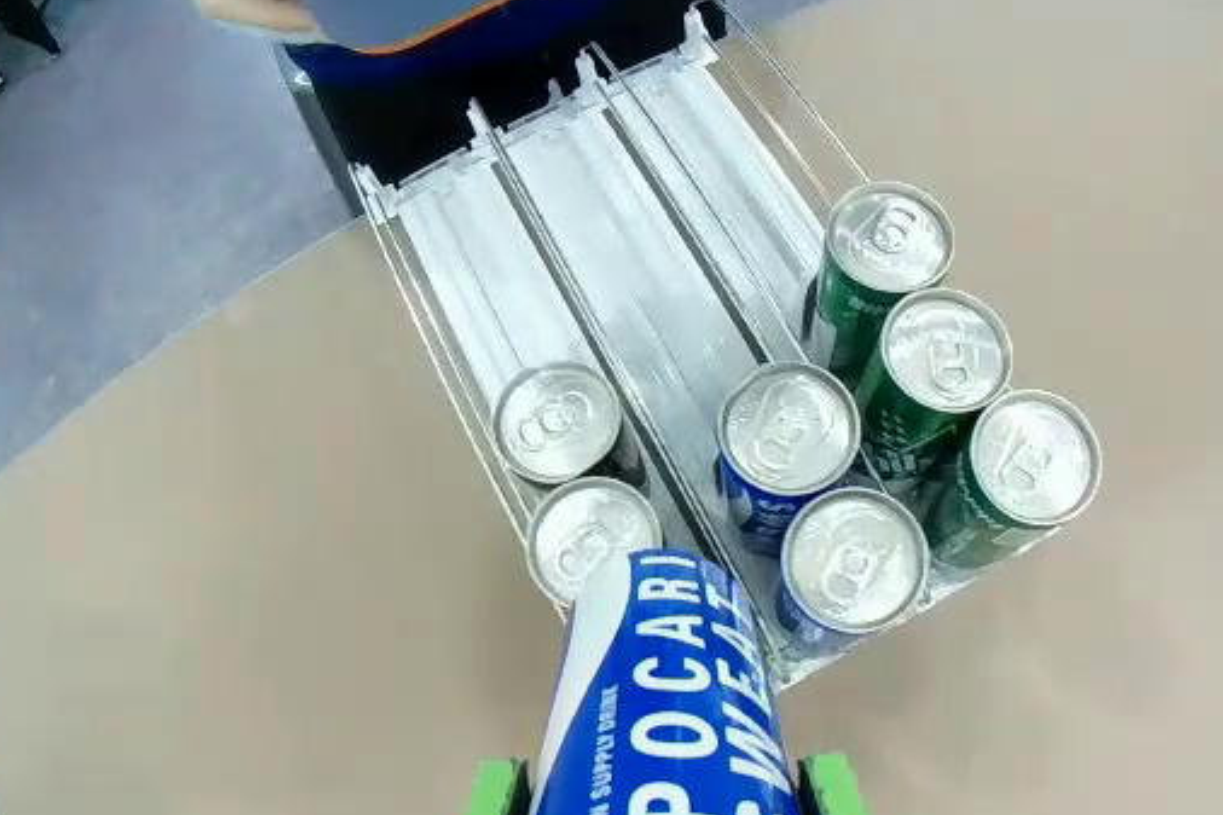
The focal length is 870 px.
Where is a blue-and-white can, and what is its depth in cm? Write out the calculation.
Pixel: (791, 426)
Edge pixels: (725, 404), (823, 491)
Span in the image = √((823 − 725)² + (491 − 404)²) = 131 px
Actual span ≈ 4.8 cm
Depth = focal length × actual span / span in the image = 870 × 4.8 / 131 = 31.9 cm
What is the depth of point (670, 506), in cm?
44.9
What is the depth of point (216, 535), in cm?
47.7
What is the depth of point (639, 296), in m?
0.475
